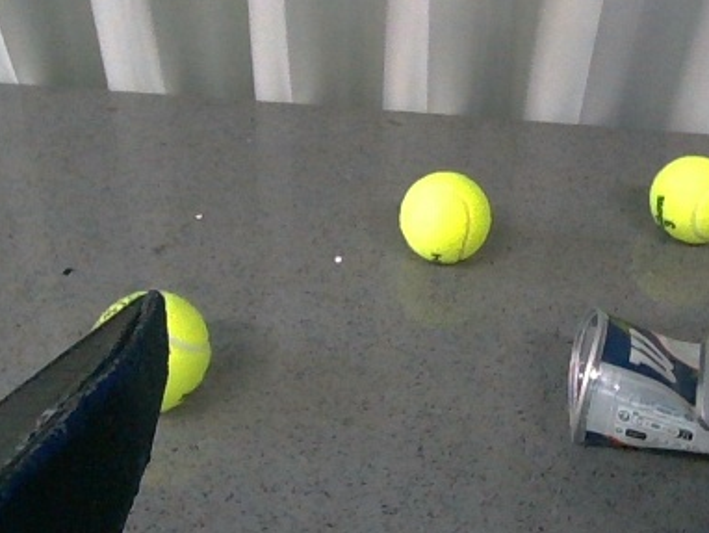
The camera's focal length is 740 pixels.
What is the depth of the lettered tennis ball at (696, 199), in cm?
58.0
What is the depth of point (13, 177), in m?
0.638
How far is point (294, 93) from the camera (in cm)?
76.8
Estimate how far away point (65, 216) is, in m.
0.590
